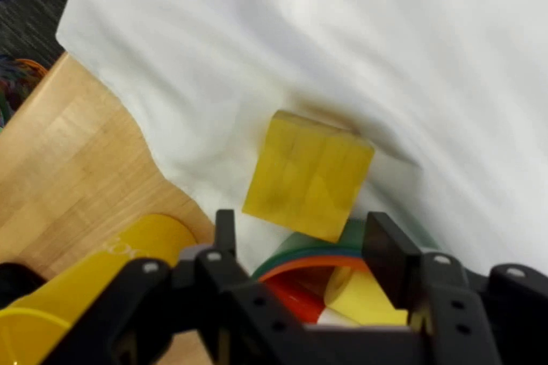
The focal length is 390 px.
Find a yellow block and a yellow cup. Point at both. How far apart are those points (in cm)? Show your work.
Yellow block: at (314, 161), depth ≈ 18.5 cm
Yellow cup: at (24, 329), depth ≈ 21.6 cm
Offset across the image ≈ 17.6 cm
Depth offset = 21.6 - 18.5 = 3.1 cm
Straight-line distance = √(offset across the image² + depth offset²) = √(17.6² + 3.1²) = 17.9 cm
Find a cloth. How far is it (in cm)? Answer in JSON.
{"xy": [445, 74], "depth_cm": 19.9}
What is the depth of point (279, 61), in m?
0.216
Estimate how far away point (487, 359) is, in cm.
7.6
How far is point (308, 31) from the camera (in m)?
0.207
